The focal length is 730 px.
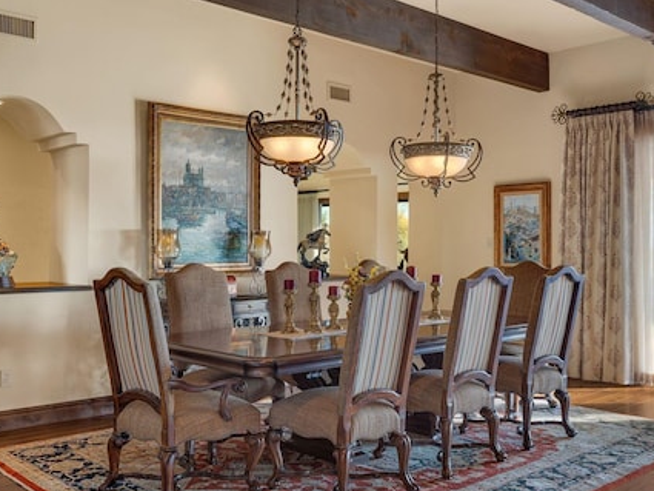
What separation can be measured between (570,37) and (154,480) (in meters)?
5.37

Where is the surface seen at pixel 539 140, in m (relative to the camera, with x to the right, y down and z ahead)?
(2.13, -1.05, 7.36)

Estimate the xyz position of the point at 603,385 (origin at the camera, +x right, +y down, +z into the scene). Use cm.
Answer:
(246, 124, 649)

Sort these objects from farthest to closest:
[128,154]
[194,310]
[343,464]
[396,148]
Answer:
[396,148]
[128,154]
[194,310]
[343,464]

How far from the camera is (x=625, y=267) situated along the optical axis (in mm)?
6503

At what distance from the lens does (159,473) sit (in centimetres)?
375

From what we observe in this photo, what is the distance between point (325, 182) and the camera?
12.4m

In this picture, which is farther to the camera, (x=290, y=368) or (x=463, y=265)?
(x=463, y=265)

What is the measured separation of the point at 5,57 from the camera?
16.1 ft

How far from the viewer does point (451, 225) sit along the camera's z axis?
26.7 feet

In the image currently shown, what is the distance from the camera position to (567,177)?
6956mm

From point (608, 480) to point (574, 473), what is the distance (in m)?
0.18

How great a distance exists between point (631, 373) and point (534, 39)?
10.3 ft

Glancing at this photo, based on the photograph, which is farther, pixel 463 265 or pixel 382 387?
pixel 463 265

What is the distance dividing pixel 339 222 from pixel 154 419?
4968mm

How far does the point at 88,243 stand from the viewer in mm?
5304

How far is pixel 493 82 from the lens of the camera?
7810 mm

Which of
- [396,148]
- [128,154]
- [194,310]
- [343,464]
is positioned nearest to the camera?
[343,464]

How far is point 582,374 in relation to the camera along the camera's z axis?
6832 mm

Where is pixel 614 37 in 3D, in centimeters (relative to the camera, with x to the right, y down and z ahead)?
(266, -192, 679)

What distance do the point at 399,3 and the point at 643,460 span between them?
372 cm

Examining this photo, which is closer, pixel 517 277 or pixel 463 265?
pixel 517 277

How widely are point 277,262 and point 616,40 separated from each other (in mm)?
3740
